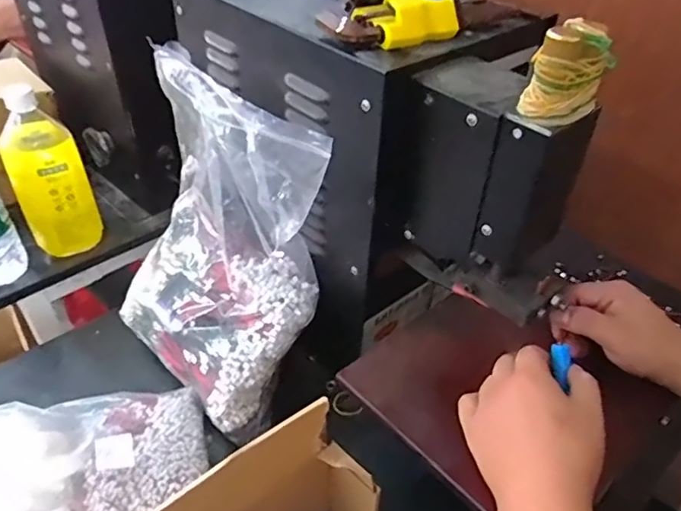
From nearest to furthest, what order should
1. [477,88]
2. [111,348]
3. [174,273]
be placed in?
1. [477,88]
2. [174,273]
3. [111,348]

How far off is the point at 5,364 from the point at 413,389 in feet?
1.564

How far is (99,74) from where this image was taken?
0.721 meters

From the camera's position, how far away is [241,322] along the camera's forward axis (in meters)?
0.559

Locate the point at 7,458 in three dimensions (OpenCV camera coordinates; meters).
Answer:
(-0.295, 0.180, 0.504)

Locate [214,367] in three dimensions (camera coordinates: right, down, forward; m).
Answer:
(-0.124, 0.110, 0.557)

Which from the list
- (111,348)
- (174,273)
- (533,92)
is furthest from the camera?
(111,348)

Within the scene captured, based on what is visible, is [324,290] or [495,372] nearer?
[495,372]

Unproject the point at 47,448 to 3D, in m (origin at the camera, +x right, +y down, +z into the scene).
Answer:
(-0.269, 0.178, 0.522)

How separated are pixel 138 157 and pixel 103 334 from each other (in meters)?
0.254

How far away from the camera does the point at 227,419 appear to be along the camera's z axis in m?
0.567

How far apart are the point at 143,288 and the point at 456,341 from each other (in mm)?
344

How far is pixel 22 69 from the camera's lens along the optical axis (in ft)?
2.764

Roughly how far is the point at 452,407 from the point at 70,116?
30.08 inches

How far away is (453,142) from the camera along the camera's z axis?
1.413 feet

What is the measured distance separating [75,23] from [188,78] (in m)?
0.262

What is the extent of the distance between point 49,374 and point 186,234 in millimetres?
228

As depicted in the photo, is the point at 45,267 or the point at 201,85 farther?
the point at 45,267

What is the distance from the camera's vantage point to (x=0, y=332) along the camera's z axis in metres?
1.149

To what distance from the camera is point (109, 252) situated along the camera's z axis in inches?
30.12

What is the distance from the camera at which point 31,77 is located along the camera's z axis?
848mm

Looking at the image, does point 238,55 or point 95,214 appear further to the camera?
point 95,214

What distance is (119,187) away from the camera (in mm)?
907
